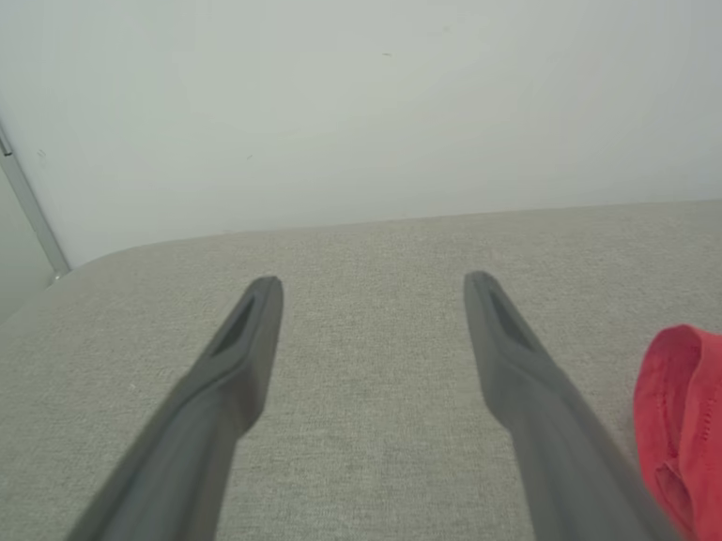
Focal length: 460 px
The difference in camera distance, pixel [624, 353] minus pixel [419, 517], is 0.060 m.
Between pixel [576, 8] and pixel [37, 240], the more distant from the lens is pixel [37, 240].
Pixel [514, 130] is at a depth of 0.612 m.
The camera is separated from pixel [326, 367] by 0.301 m.
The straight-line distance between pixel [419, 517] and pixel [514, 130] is 0.536 m.
